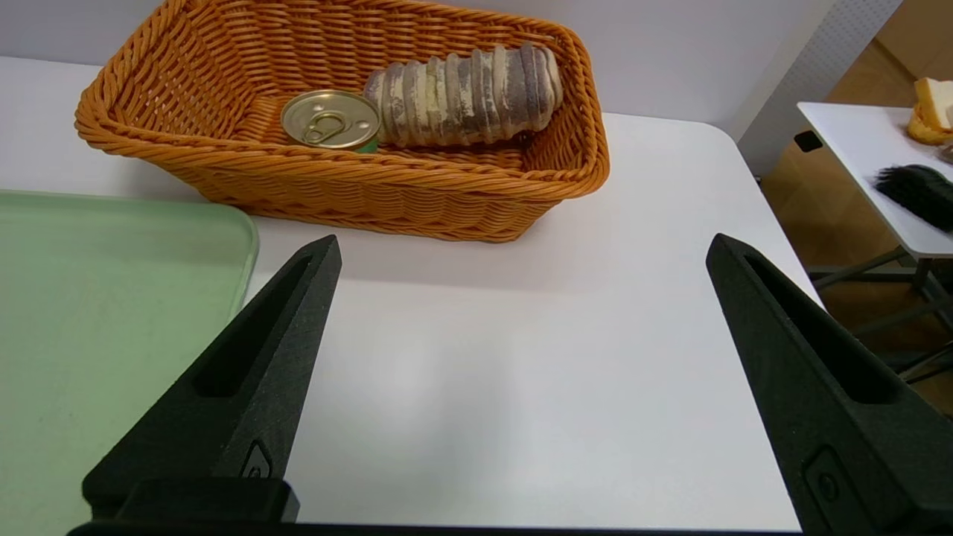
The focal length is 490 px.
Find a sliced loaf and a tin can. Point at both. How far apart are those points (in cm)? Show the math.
Sliced loaf: pixel (465, 93), depth ≈ 34.8 cm
Tin can: pixel (330, 119), depth ≈ 34.0 cm
Gap across the image ≈ 9.7 cm
Depth gap = 34.8 − 34.0 = 0.8 cm
Straight-line distance = √(gap across the image² + depth gap²) = √(9.7² + 0.8²) = 9.7 cm
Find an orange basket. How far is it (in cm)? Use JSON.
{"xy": [357, 186], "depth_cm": 28.8}
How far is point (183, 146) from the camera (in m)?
0.253
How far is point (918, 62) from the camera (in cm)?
243.2
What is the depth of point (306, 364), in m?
0.103
